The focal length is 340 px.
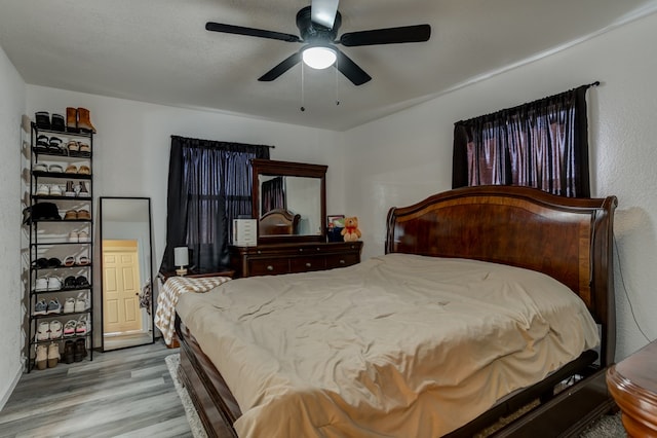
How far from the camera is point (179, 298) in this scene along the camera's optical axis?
249 centimetres

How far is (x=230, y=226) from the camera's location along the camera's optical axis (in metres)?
4.16

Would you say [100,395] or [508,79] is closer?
[100,395]

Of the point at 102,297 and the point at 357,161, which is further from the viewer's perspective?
the point at 357,161

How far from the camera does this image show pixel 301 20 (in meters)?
2.07

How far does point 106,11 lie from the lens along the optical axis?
209 cm

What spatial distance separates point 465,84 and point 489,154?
784 millimetres

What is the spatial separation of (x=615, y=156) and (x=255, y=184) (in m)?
3.49

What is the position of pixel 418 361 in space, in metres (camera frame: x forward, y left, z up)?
(1.35, -0.36, -0.57)

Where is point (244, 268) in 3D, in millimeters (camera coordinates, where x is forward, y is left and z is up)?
(3822, 952, -566)

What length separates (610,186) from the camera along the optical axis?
2.38 meters

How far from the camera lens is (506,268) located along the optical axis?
243 centimetres

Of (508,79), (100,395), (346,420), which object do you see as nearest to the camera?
(346,420)

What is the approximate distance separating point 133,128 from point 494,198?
12.3ft

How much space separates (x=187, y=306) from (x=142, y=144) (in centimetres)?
242

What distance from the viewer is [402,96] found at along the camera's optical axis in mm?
3607

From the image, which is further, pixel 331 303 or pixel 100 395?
pixel 100 395

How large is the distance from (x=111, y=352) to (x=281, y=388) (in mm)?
3195

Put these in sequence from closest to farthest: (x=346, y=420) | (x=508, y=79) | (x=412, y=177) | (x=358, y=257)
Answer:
(x=346, y=420)
(x=508, y=79)
(x=412, y=177)
(x=358, y=257)

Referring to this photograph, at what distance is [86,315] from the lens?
3.38 metres

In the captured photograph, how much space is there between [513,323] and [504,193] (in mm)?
1331

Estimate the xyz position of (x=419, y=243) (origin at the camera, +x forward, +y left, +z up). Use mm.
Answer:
(3432, -928, -246)

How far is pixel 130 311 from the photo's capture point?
3.61 metres
